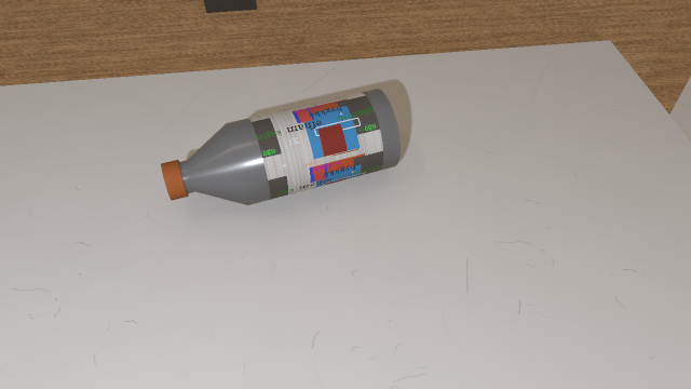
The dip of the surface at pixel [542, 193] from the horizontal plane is 0 degrees.
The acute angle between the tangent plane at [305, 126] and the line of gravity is 71 degrees.
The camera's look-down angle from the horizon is 48 degrees.
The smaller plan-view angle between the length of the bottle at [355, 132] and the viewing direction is 71 degrees.
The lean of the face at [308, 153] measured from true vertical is 35 degrees.
